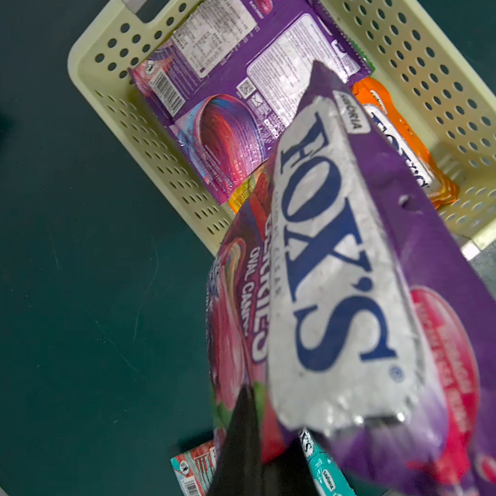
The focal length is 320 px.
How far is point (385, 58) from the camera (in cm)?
26.6
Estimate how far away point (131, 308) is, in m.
0.337
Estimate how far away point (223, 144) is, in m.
0.263
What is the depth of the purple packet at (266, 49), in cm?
24.2
